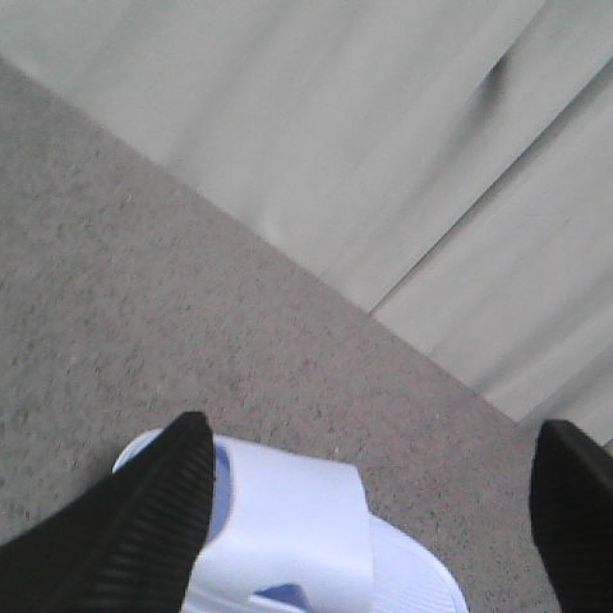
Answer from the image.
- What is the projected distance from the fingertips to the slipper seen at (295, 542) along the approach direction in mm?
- 133 mm
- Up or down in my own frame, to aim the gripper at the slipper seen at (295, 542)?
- down
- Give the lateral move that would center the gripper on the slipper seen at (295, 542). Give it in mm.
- left: 37 mm
